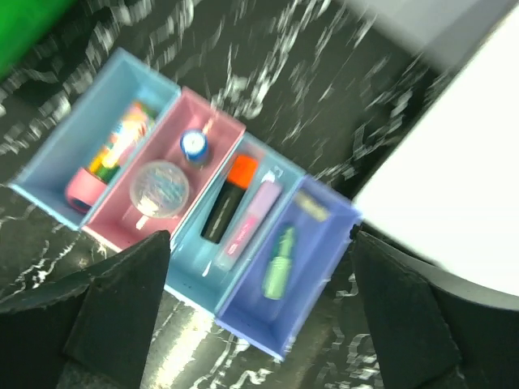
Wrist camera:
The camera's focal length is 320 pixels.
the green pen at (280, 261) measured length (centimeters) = 8.5
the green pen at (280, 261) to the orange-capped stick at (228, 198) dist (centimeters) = 9.3
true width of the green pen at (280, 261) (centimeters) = 2.4
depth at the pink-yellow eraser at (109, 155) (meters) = 0.331
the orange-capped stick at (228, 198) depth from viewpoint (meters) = 0.365
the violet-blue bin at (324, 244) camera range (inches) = 14.4
